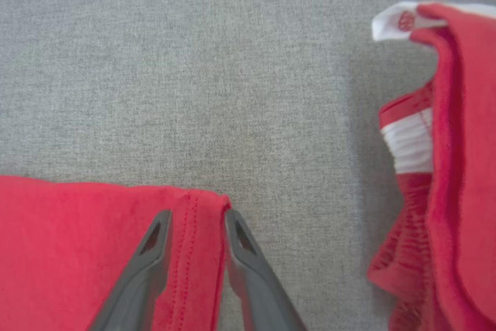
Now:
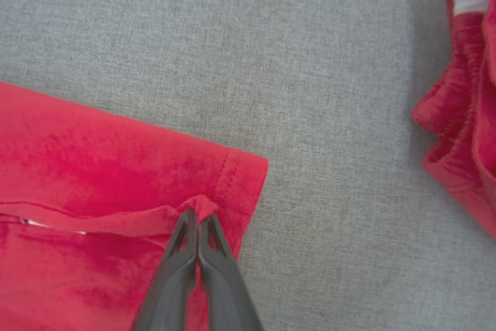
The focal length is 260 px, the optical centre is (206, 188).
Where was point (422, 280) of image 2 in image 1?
out of view
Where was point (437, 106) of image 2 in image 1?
[390, 281]
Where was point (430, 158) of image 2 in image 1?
[395, 323]
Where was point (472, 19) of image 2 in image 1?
[418, 179]
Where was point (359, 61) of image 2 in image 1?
[299, 214]
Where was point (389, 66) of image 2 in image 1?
[334, 211]
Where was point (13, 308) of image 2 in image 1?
out of view
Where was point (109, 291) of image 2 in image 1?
out of view
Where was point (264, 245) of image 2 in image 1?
out of view
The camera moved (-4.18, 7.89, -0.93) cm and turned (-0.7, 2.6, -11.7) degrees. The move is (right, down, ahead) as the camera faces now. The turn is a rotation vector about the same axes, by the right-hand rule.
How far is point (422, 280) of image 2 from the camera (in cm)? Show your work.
Same point in image 1: out of view, so can't triangulate
Depth ~ 11.7 cm
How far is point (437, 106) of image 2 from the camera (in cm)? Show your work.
Same point in image 1: (390, 281)
Lens distortion: too large to triangulate
Depth ~ 10.5 cm
